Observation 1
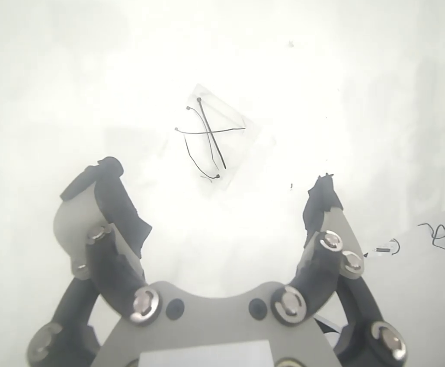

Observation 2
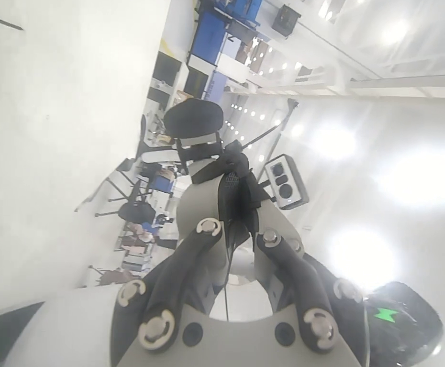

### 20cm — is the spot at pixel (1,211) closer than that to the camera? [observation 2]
Nope

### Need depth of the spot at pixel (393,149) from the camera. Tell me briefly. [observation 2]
Estimated at 393.0cm.

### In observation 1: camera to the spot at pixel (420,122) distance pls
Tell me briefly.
It's roughly 36.6cm from the lens.

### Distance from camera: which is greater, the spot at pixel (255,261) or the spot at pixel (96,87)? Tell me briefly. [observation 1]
The spot at pixel (255,261), by depth.

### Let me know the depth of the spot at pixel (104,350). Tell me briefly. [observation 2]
Maybe 33.0cm.

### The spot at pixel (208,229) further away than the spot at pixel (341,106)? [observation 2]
Nope

